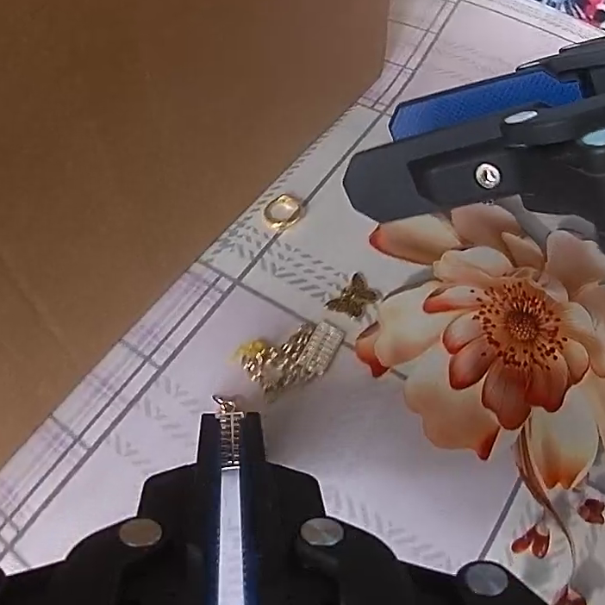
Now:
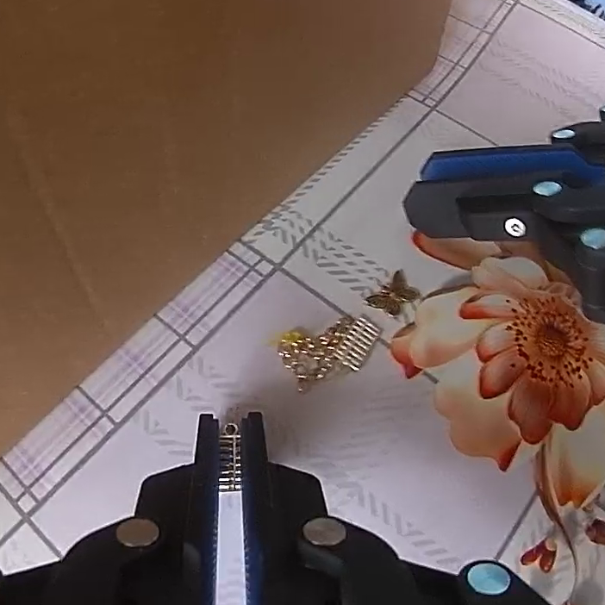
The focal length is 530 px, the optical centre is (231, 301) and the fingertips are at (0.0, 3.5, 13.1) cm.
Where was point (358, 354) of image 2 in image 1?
[323, 359]
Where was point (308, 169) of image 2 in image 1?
[261, 185]
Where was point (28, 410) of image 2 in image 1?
[1, 442]
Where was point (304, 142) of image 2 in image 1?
[251, 158]
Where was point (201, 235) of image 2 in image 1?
[156, 258]
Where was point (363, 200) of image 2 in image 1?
[318, 209]
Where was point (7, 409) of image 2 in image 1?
out of view
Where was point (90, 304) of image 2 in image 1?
[51, 333]
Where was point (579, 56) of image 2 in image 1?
[528, 44]
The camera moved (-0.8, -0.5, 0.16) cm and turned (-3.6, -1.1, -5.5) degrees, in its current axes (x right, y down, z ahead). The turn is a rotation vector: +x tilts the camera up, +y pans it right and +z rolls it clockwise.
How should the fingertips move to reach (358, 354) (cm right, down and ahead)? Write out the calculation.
Match in image 1: (323, 359)
Lens distortion: too large to triangulate
Depth by eye ≈ 14.0 cm
Right of the camera = (x - centre x) × depth / focal length = (358 - 231) × 14.0 / 530 = 3.4 cm
Down from the camera = (y - centre y) × depth / focal length = (354 - 301) × 14.0 / 530 = 1.4 cm
From the fingertips = (right, down, depth) - fingertips = (3.4, 1.4, 14.0) - (0.0, 3.5, 13.1) = (3.4, -2.1, 0.9) cm
Between the fingers? maybe
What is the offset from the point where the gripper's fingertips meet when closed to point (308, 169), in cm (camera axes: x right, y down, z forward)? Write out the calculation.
Match in image 1: (261, 185)
Lens distortion: too large to triangulate
Depth by eye ≈ 16.6 cm
Right of the camera = (x - centre x) × depth / focal length = (308 - 231) × 16.6 / 530 = 2.4 cm
Down from the camera = (y - centre y) × depth / focal length = (169 - 301) × 16.6 / 530 = -4.1 cm
From the fingertips = (right, down, depth) - fingertips = (2.4, -4.1, 16.6) - (0.0, 3.5, 13.1) = (2.4, -7.6, 3.5) cm
Between the fingers? no
